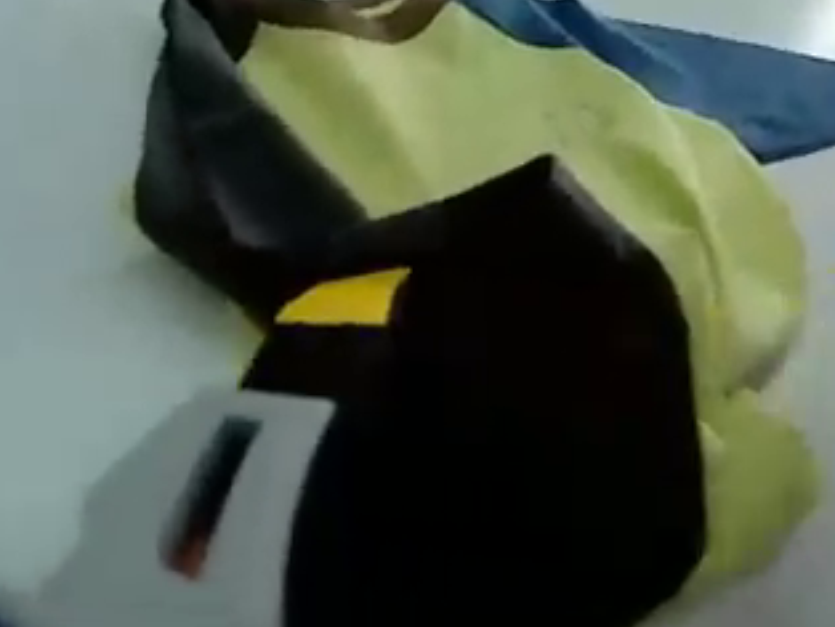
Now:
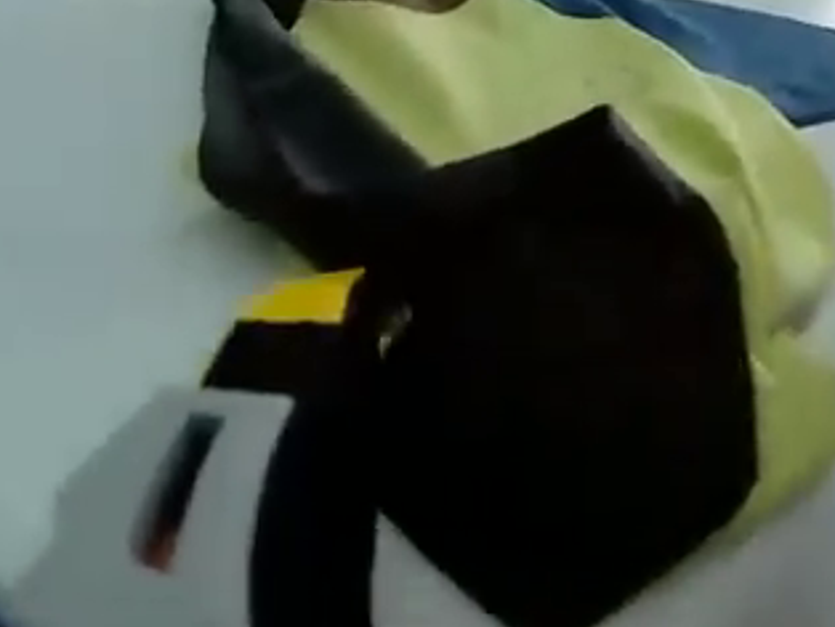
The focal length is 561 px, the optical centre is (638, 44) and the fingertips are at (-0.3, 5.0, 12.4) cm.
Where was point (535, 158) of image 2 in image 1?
[471, 212]
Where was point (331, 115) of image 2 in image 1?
[270, 157]
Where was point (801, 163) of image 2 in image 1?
[766, 206]
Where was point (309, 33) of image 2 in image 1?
[257, 64]
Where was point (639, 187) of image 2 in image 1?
[581, 242]
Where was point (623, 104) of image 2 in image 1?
[577, 147]
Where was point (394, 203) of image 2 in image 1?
[329, 256]
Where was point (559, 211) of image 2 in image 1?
[494, 269]
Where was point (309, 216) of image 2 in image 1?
[241, 268]
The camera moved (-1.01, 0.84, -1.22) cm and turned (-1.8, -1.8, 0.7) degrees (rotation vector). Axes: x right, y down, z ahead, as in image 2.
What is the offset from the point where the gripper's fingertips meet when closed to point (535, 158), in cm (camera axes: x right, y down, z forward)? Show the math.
In image 1: (471, 212)
Lens distortion: too large to triangulate
Estimated depth ≈ 15.4 cm
Right of the camera = (x − centre x) × depth / focal length = (535 − 638) × 15.4 / 561 = -2.8 cm
Down from the camera = (y − centre y) × depth / focal length = (158 − 44) × 15.4 / 561 = 3.1 cm
Offset = (right, down, depth) − fingertips = (-2.8, 3.1, 15.4) − (-0.3, 5.0, 12.4) = (-2.5, -1.9, 3.0) cm
Between the fingers? no
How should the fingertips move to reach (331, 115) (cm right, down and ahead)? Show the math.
In image 1: (270, 157)
Lens distortion: too large to triangulate
Estimated depth ≈ 16.2 cm
Right of the camera ≈ -10.0 cm
Down from the camera ≈ 2.3 cm
Offset = (right, down, depth) − fingertips = (-10.0, 2.3, 16.2) − (-0.3, 5.0, 12.4) = (-9.7, -2.7, 3.8) cm
Between the fingers? no
